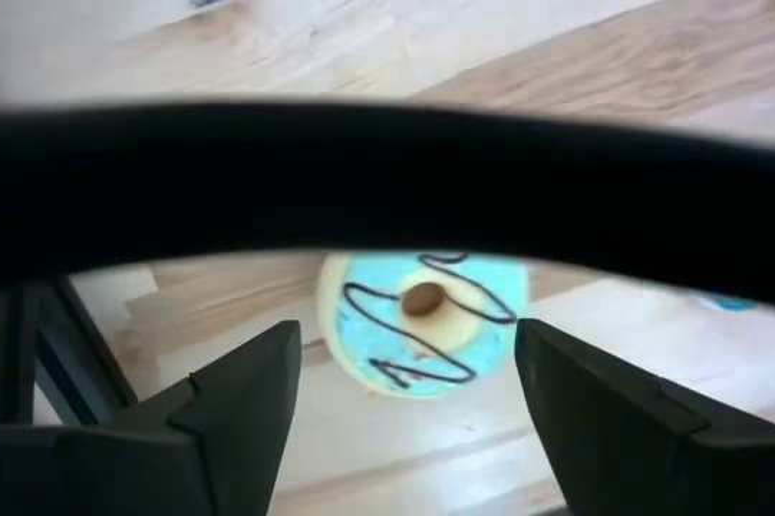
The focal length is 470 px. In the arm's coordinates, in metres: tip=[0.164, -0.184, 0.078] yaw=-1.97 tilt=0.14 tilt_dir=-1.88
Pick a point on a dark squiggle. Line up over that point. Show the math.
Dark squiggle: pixel (432, 260)
Where the gripper would land: (373, 256)
Error right in the picture: about 0.021 m
Error up in the picture: about -0.001 m
Picture right, in the arm's axes = (cos(yaw), sin(yaw)) = (cos(-1.97), sin(-1.97)) = (-0.389, -0.921)
Picture up, in the arm's axes = (-sin(yaw), cos(yaw)) = (0.921, -0.389)
Move = error right * picture right + error up * picture up = 0.021 * (-0.389, -0.921) + (-0.001) * (0.921, -0.389) = (-0.009, -0.019) m
Goal = tip + move = (0.164, -0.184) + (-0.009, -0.019) = (0.155, -0.203) m
Length of the move = sqrt((-0.009)^2 + (-0.019)^2) = 0.021 m
Lined up already (within 0.02 m)? 0.021 >= 0.02, so no
